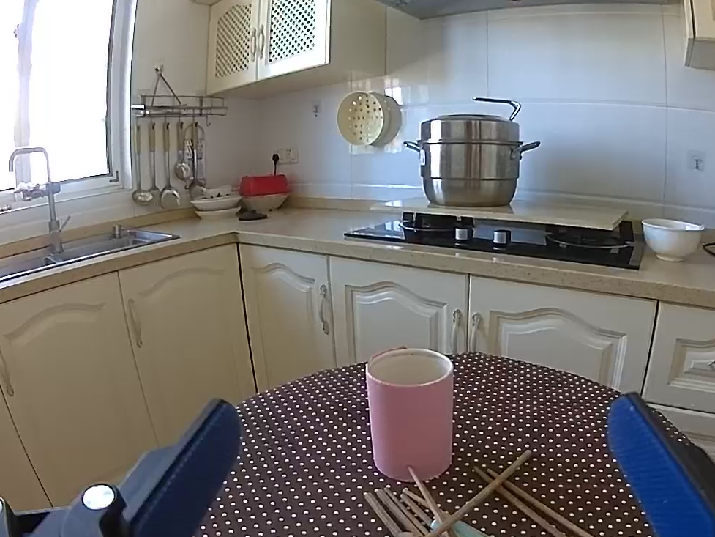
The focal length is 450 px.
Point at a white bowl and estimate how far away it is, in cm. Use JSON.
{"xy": [672, 241], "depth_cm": 90.9}
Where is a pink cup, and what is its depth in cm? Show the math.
Location: (420, 403)
Endpoints: (369, 414), (451, 414)
Size in pixels = 451 - 369 = 82 px
True size ~ 7.7 cm
Distance from the camera = focal length * true size / size in pixels = 450 * 7.7 / 82 = 42.3 cm
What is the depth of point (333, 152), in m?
1.880
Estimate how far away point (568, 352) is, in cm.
91.4
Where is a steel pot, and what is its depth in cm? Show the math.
Location: (469, 154)
Endpoints: (423, 182), (519, 138)
Size in pixels = sqrt((519 - 423)**2 + (182 - 138)**2) = 106 px
True size ~ 29.4 cm
Distance from the camera = focal length * true size / size in pixels = 450 * 29.4 / 106 = 124.8 cm
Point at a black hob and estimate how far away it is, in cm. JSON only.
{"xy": [574, 244], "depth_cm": 111.0}
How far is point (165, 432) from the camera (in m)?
1.201
